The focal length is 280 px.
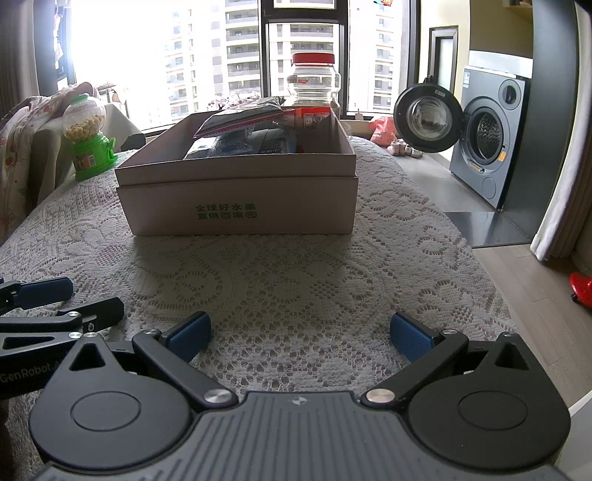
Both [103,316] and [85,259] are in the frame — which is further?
[85,259]

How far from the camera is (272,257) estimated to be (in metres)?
0.197

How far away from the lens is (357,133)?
2.282 m

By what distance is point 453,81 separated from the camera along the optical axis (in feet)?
5.017

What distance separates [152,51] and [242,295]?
2.850 m

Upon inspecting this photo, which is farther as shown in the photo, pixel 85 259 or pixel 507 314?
pixel 85 259

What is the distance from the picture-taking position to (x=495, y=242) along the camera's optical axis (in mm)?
1098

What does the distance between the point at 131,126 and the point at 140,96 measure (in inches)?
87.37

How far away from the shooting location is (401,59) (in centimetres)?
198.1

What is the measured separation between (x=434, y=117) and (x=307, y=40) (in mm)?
1294

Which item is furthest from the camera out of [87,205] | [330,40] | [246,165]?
[330,40]

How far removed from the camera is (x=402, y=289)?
170 mm

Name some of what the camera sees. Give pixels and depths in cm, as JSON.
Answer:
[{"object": "red lid", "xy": [314, 59], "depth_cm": 32.2}]

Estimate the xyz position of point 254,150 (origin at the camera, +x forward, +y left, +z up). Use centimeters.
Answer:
(24.1, 4.2, 9.3)

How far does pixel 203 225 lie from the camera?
0.214 m

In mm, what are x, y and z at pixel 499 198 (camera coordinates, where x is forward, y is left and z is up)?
(1290, -1180, 306)

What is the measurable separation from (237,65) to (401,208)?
251.3cm

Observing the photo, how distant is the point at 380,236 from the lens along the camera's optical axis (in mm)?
217
